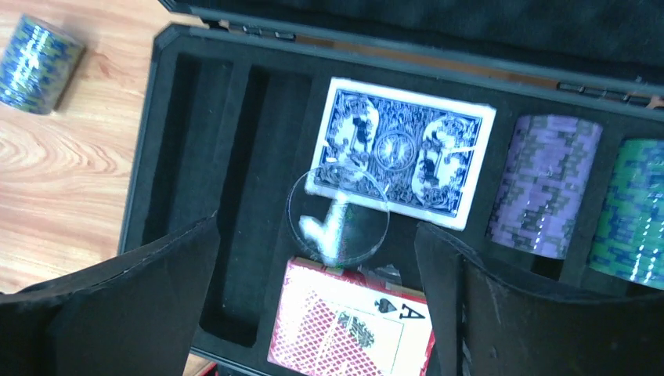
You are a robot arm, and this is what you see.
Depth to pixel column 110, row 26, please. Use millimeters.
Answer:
278 millimeters from the camera.
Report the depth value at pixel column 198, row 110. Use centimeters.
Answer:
Roughly 23.4 centimeters.
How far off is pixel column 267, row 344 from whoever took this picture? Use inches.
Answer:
It's roughly 8.2 inches from the lens.
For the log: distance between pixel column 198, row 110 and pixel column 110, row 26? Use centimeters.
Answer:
Looks like 13.0 centimeters.
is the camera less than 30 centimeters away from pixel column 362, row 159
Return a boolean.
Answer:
True
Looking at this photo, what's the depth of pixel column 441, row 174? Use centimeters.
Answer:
17.9 centimeters.
